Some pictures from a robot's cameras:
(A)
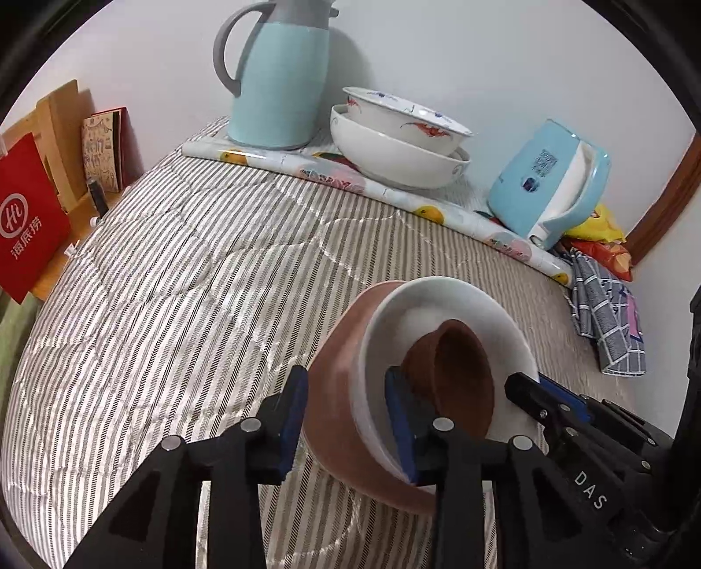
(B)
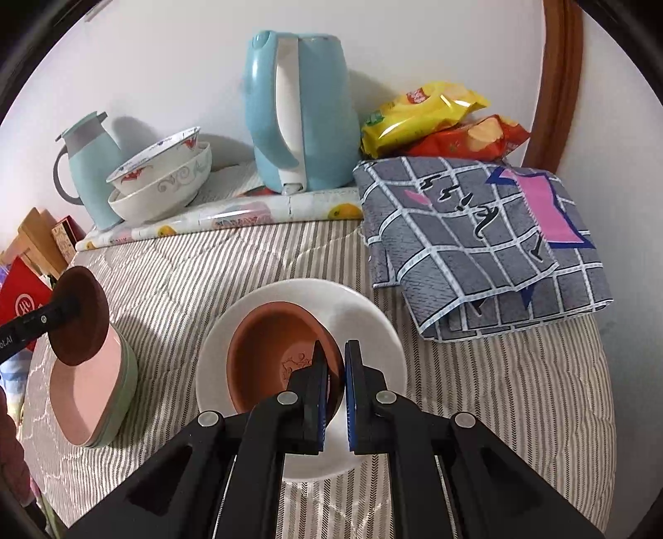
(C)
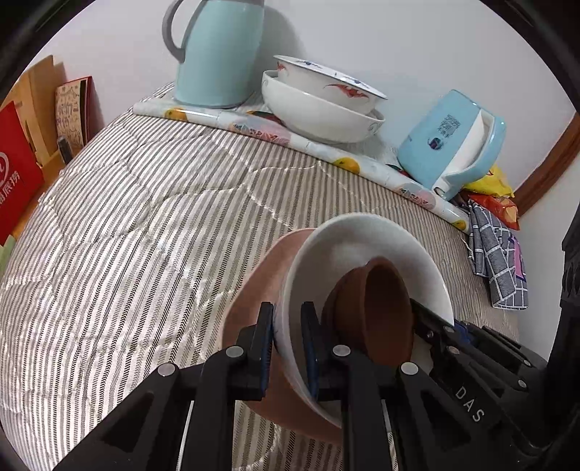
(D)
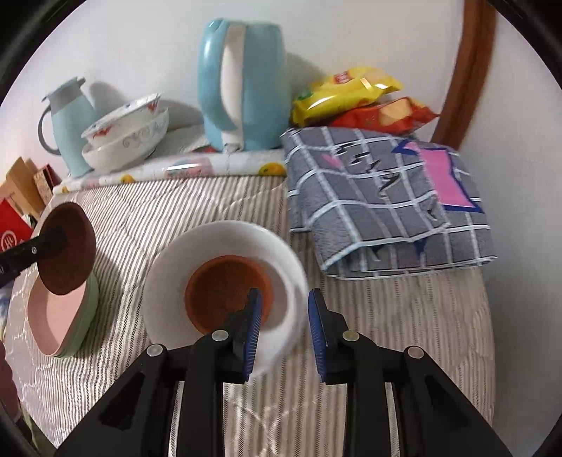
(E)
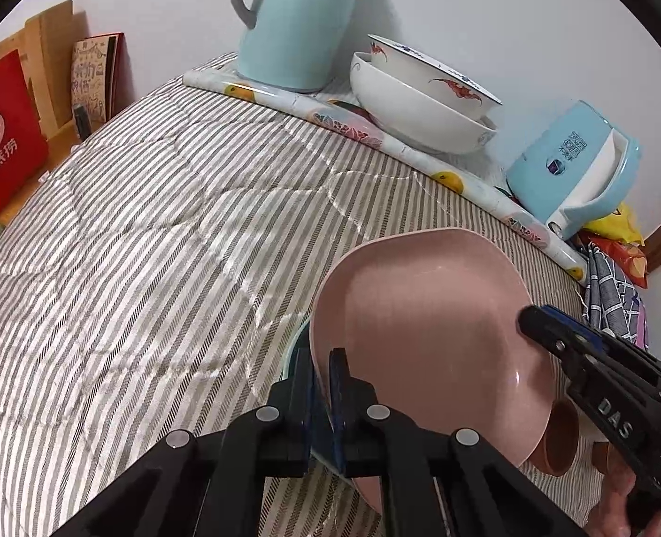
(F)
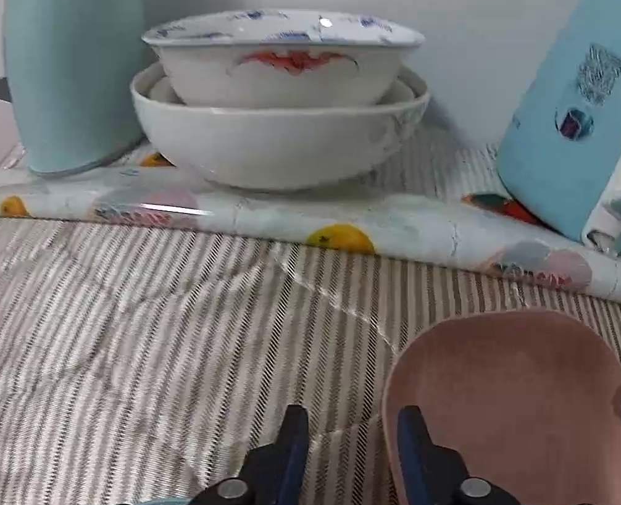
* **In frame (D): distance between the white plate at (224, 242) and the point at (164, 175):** 19.1 cm
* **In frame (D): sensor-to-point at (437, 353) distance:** 15.8 cm
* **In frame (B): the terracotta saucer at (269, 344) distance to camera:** 13.0 cm
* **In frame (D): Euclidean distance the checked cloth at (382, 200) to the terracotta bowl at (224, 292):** 18.0 cm
